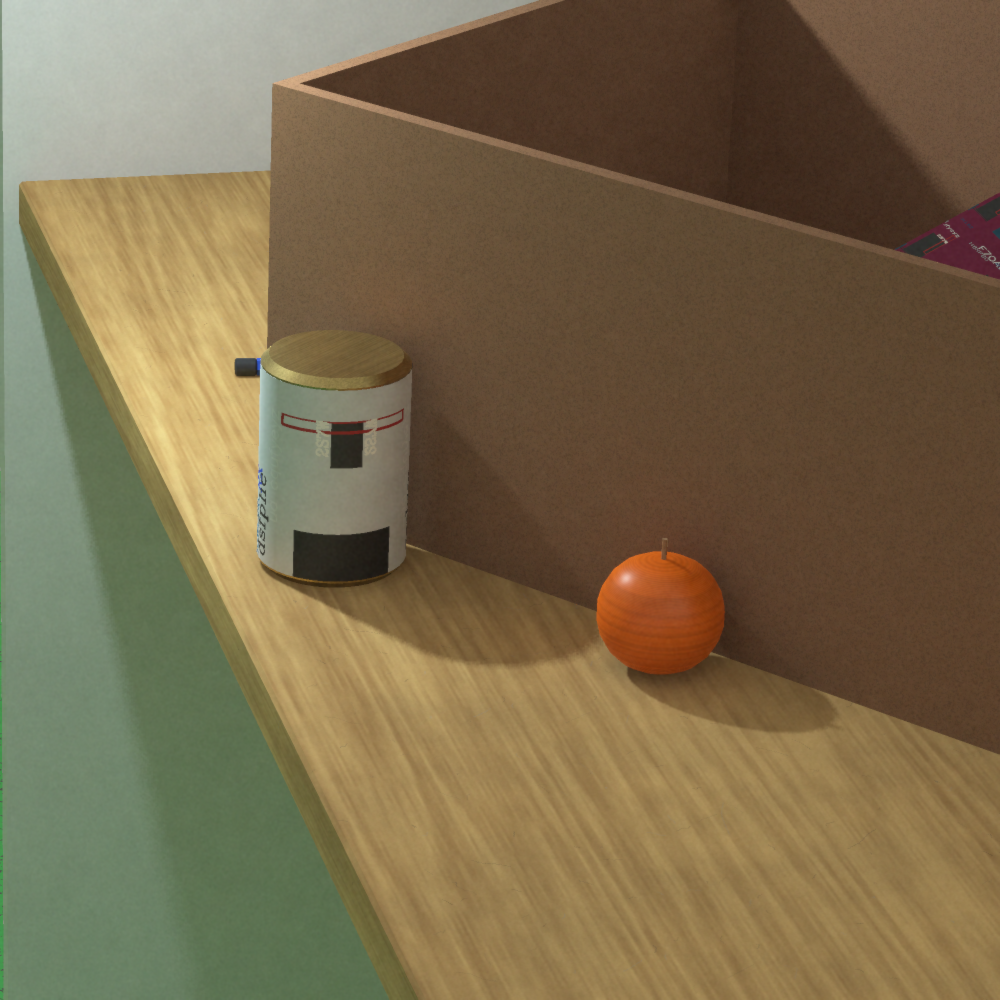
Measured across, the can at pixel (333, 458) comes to 0.07 meters.
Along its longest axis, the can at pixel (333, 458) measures 0.13 meters.
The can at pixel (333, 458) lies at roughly 1.99 meters from the camera.
